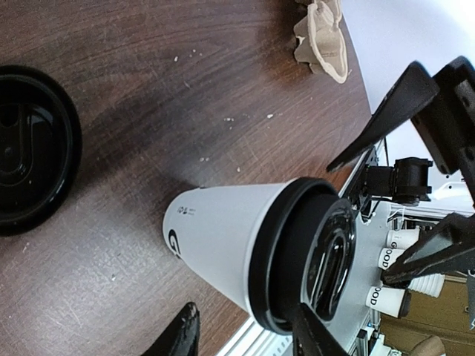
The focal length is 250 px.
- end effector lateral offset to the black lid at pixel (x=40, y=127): left: 0.121 metres
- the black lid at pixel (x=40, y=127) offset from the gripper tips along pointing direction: 0.050 metres
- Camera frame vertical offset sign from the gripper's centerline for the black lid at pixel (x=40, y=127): up
